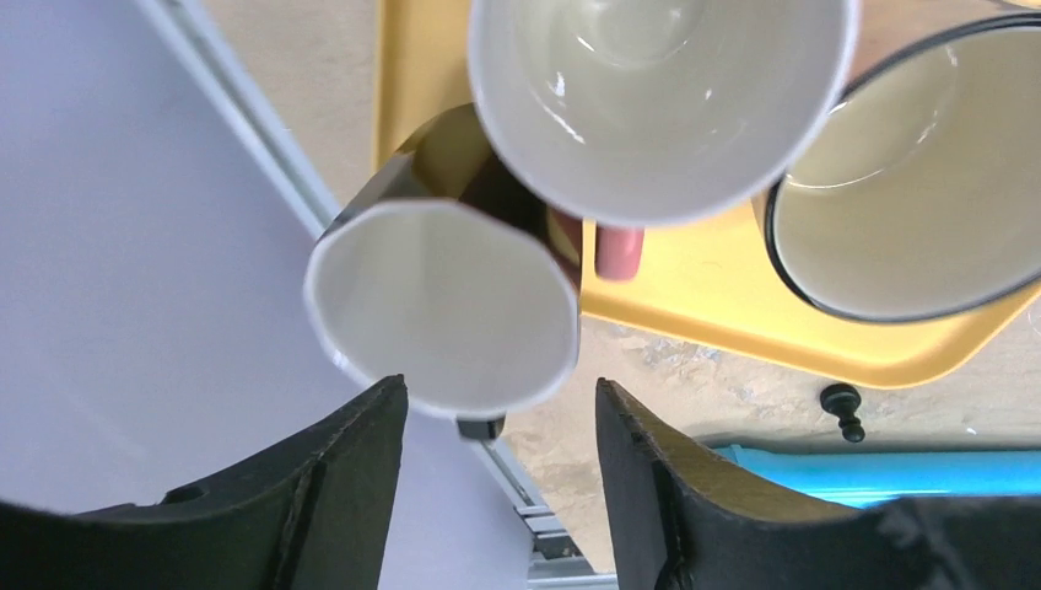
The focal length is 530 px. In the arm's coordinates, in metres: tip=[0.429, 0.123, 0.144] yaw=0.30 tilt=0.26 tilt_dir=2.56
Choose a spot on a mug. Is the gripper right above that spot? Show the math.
Mug: at (442, 298)
Going straight down, the gripper lands at: (512, 342)
Error right in the image ~ -0.021 m
Error up in the image ~ 0.015 m
Image right, in the arm's axes = (cos(yaw), sin(yaw)) = (cos(0.30), sin(0.30)) = (0.955, 0.296)
Image up, in the arm's axes = (-sin(yaw), cos(yaw)) = (-0.296, 0.955)
Move = error right * image right + error up * image up = -0.021 * (0.955, 0.296) + 0.015 * (-0.296, 0.955) = (-0.024, 0.008) m
New position = tip + move = (0.429, 0.123) + (-0.024, 0.008) = (0.405, 0.131) m
Length of the move = sqrt((-0.024)**2 + 0.008**2) = 0.025 m
Lined up (within 0.02 m)? 0.025 >= 0.02, so no
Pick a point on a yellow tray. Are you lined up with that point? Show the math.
Yellow tray: at (706, 295)
Going straight down, the gripper lands at: (512, 342)
Error right in the image ~ 0.081 m
Error up in the image ~ -0.051 m (as if seen from straight overhead; perspective puts the point's pixel above the landing spot)
Image right, in the arm's axes = (cos(yaw), sin(yaw)) = (cos(0.30), sin(0.30)) = (0.955, 0.296)
Image up, in the arm's axes = (-sin(yaw), cos(yaw)) = (-0.296, 0.955)
Move = error right * image right + error up * image up = 0.081 * (0.955, 0.296) + (-0.051) * (-0.296, 0.955) = (0.092, -0.025) m
New position = tip + move = (0.429, 0.123) + (0.092, -0.025) = (0.521, 0.098) m
Length of the move = sqrt(0.092**2 + (-0.025)**2) = 0.095 m
Lined up (within 0.02 m)? 0.095 >= 0.02, so no
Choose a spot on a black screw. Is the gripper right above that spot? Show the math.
Black screw: at (840, 396)
Going straight down, the gripper lands at: (512, 342)
Error right in the image ~ 0.169 m
Error up in the image ~ -0.111 m
Image right, in the arm's axes = (cos(yaw), sin(yaw)) = (cos(0.30), sin(0.30)) = (0.955, 0.296)
Image up, in the arm's axes = (-sin(yaw), cos(yaw)) = (-0.296, 0.955)
Move = error right * image right + error up * image up = 0.169 * (0.955, 0.296) + (-0.111) * (-0.296, 0.955) = (0.194, -0.056) m
New position = tip + move = (0.429, 0.123) + (0.194, -0.056) = (0.623, 0.067) m
Length of the move = sqrt(0.194**2 + (-0.056)**2) = 0.202 m
Lined up (within 0.02 m)? 0.202 >= 0.02, so no
